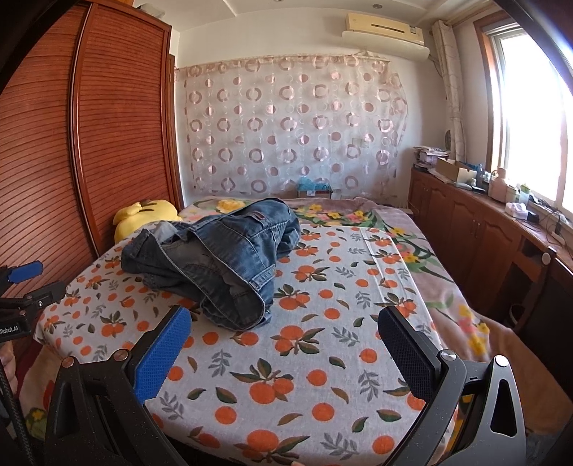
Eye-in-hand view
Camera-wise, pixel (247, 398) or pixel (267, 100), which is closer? Pixel (247, 398).
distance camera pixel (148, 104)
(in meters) Around 0.91m.
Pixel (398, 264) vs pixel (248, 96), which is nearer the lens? Pixel (398, 264).
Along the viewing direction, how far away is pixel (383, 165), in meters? Around 1.90m.
